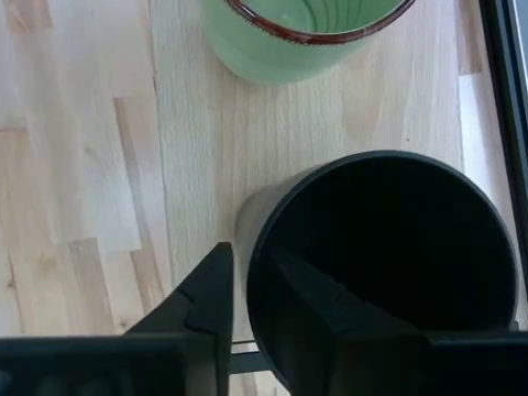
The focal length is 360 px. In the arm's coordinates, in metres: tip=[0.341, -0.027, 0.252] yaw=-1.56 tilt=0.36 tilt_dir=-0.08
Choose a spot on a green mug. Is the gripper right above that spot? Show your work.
Green mug: pixel (300, 40)
Spot straight below the gripper: (233, 228)
Offset right in the picture ≈ 0.016 m
Offset up in the picture ≈ 0.073 m
Picture right, in the arm's axes = (cos(yaw), sin(yaw)) = (cos(-1.56), sin(-1.56)) = (0.011, -1.000)
Picture up, in the arm's axes = (-sin(yaw), cos(yaw)) = (1.000, 0.011)
Move = offset right * picture right + offset up * picture up = 0.016 * (0.011, -1.000) + 0.073 * (1.000, 0.011) = (0.073, -0.015) m
Target = tip + move = (0.341, -0.027) + (0.073, -0.015) = (0.414, -0.042) m
Length of the move = sqrt(0.073^2 + (-0.015)^2) = 0.075 m
Lined up (within 0.02 m)? 0.075 >= 0.02, so no
